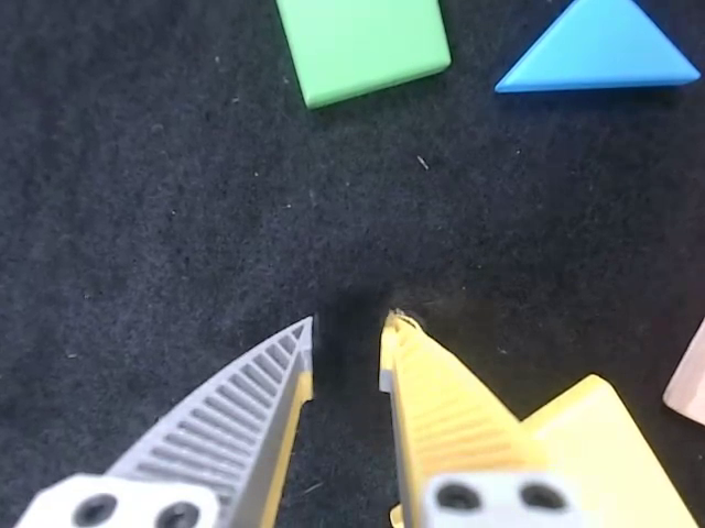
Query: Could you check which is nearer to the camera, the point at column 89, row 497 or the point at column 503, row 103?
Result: The point at column 89, row 497
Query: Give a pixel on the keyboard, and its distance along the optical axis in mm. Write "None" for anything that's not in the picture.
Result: None
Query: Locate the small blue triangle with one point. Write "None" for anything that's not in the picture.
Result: column 600, row 50
